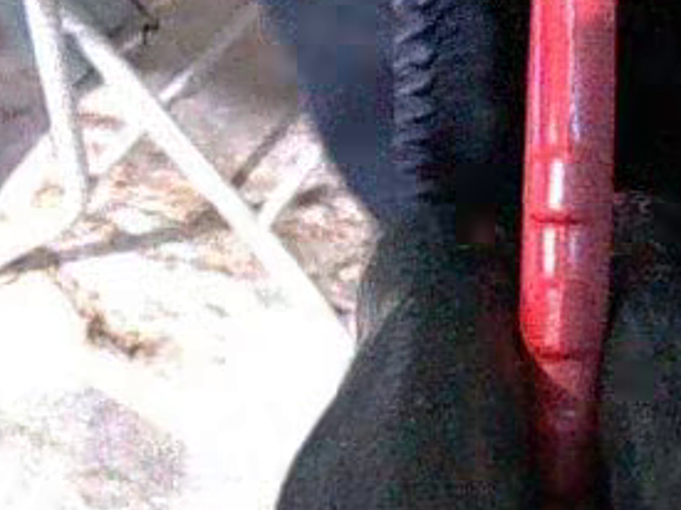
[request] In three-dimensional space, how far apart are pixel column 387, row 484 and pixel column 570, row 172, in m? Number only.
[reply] 0.025
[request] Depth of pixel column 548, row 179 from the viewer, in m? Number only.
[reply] 0.069
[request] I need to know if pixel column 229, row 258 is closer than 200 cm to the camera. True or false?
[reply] true
